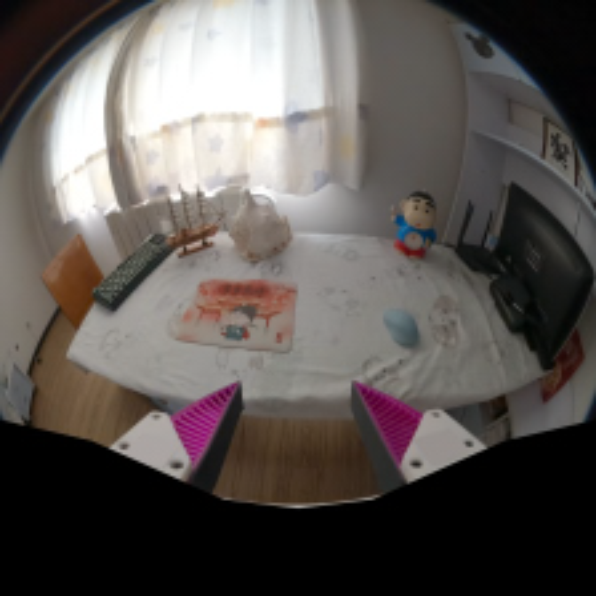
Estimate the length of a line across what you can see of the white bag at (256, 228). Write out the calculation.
Physical size ≈ 18.7 cm
Edge pixels: (239, 208), (279, 255)
Size in the image = √((279 - 239)² + (255 - 208)²) = 62 px
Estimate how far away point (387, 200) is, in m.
0.89
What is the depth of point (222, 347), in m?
0.45
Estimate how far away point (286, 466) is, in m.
0.86
